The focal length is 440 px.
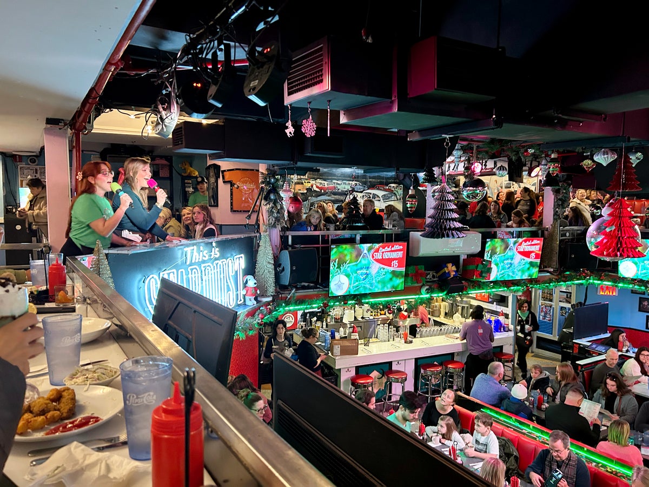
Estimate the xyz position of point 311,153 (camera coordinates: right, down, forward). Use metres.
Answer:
(-0.19, -1.31, 6.40)

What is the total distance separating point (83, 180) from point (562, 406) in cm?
587

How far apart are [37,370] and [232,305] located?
4159 mm

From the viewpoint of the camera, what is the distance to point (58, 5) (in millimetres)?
2033

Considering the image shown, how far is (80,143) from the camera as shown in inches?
219

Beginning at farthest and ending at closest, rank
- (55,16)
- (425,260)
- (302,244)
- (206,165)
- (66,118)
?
(206,165) → (425,260) → (302,244) → (66,118) → (55,16)

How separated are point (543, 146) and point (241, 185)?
567cm

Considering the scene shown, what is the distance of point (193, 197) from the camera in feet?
32.2

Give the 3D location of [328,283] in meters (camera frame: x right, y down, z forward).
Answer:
(0.06, 0.66, 7.33)

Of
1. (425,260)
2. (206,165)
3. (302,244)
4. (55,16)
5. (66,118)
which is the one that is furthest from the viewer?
(206,165)

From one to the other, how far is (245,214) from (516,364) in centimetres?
714

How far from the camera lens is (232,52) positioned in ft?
13.6

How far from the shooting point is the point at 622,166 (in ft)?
17.3

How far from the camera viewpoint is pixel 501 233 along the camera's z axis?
29.8ft

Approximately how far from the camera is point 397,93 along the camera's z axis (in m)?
2.98

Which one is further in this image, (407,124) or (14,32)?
(407,124)

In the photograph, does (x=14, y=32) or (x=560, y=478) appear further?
(x=560, y=478)

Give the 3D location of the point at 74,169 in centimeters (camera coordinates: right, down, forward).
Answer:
(-324, -96, 567)

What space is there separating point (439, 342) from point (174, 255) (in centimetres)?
610

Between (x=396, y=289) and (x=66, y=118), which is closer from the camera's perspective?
(x=66, y=118)

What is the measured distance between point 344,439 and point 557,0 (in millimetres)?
3620

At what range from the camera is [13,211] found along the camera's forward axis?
30.9 ft

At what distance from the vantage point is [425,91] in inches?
112
